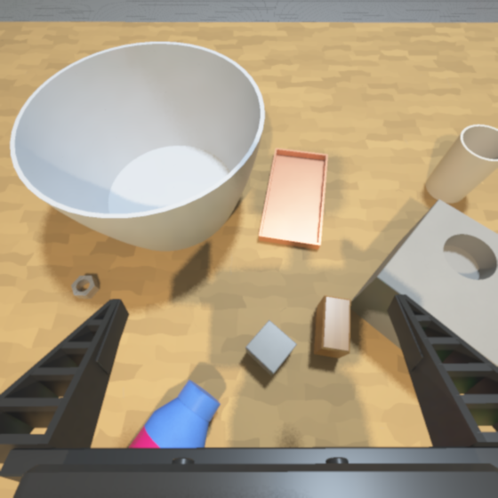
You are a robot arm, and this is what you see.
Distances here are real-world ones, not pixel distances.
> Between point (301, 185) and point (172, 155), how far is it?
0.157 m
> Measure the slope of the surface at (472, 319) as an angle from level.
0°
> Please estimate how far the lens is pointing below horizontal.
63°
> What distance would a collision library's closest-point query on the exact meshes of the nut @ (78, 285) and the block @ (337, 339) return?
0.206 m
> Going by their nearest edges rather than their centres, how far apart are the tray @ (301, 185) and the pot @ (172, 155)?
0.028 m
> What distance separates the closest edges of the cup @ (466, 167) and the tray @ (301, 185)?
0.112 m
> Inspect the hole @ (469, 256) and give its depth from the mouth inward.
0.018 m
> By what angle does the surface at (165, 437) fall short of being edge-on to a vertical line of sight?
86°
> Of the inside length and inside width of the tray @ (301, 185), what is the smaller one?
0.057 m
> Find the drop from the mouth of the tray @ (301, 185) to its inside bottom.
0.008 m
